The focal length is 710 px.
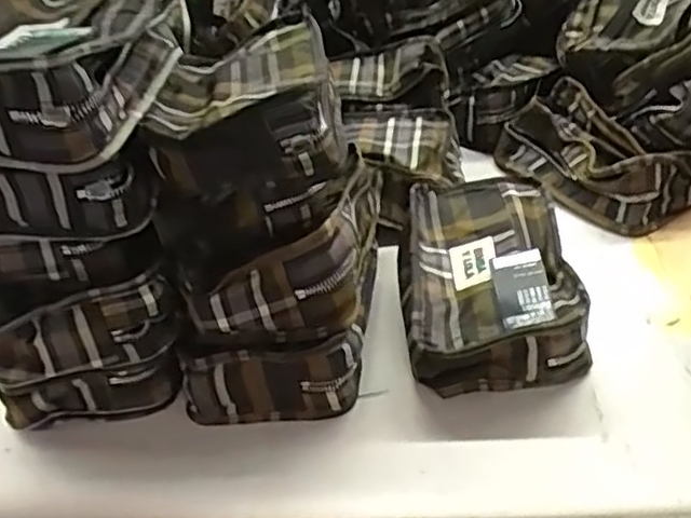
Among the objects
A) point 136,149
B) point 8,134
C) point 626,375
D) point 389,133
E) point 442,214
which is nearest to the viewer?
point 8,134

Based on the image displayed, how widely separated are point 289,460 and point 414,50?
42.1 centimetres

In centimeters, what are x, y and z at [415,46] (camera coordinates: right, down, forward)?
(6.9, -20.9, 69.7)

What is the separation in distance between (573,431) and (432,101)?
0.34 metres

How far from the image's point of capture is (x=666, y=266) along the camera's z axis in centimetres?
58.5

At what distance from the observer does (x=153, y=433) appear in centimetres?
49.9

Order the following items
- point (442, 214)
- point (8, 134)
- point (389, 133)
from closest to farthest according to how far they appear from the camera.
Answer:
point (8, 134)
point (442, 214)
point (389, 133)

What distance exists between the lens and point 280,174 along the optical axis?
1.464ft

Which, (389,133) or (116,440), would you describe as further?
(389,133)

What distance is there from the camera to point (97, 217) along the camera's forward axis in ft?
1.41

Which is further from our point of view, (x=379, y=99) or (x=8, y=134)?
(x=379, y=99)

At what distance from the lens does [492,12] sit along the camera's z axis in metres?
0.74

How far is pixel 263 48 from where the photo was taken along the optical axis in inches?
21.65

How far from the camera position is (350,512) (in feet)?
1.41

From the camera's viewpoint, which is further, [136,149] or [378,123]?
[378,123]

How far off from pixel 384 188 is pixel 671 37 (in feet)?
1.05

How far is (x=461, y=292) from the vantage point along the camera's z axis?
0.52m

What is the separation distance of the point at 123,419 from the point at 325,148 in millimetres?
239

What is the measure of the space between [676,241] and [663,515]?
28.0 cm

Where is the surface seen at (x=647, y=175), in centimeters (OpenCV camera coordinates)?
(25.6, -7.1, 58.8)

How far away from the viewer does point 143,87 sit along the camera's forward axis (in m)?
0.45

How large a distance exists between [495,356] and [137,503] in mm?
245

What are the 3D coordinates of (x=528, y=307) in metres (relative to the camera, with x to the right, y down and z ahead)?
(0.126, 0.033, 0.482)
